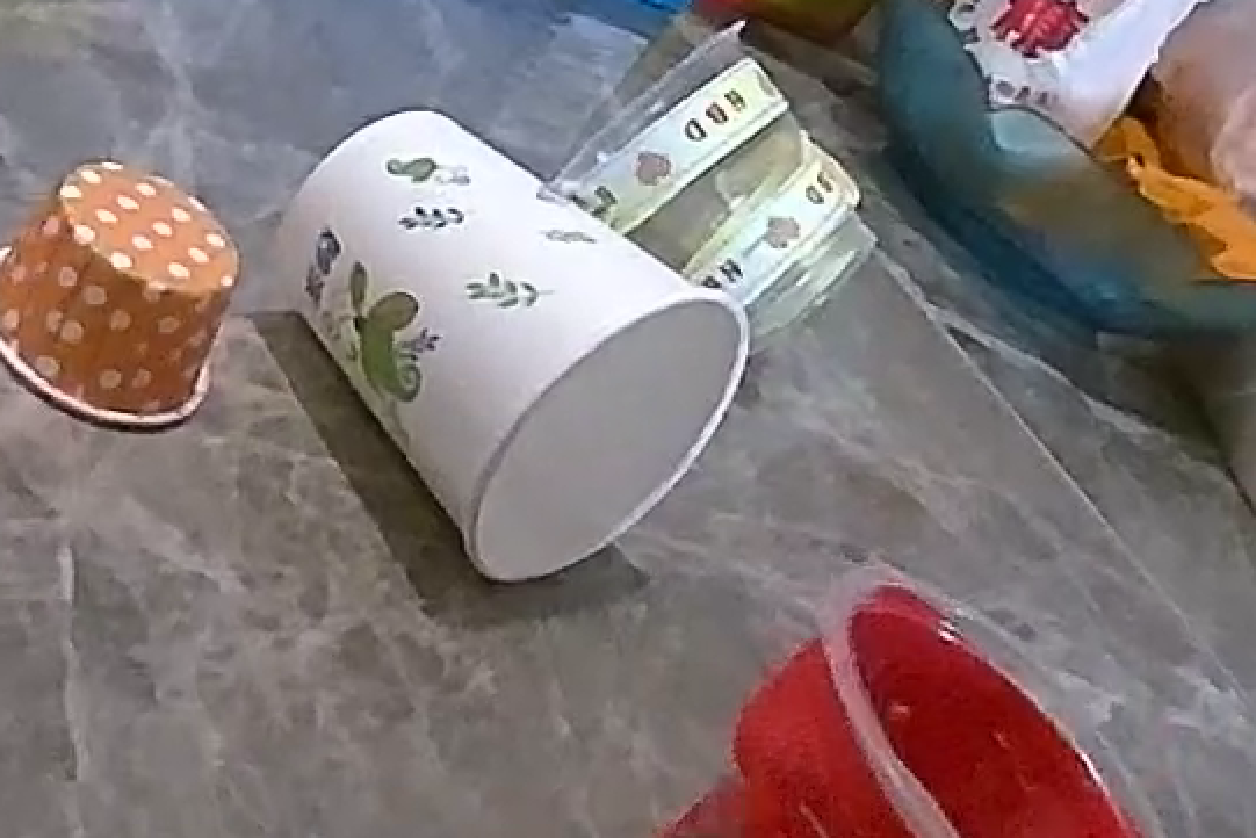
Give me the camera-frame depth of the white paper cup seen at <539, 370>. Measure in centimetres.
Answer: 30.3 centimetres
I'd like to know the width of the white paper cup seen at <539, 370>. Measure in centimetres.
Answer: 5.7 centimetres
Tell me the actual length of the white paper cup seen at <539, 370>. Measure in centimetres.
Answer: 9.5 centimetres
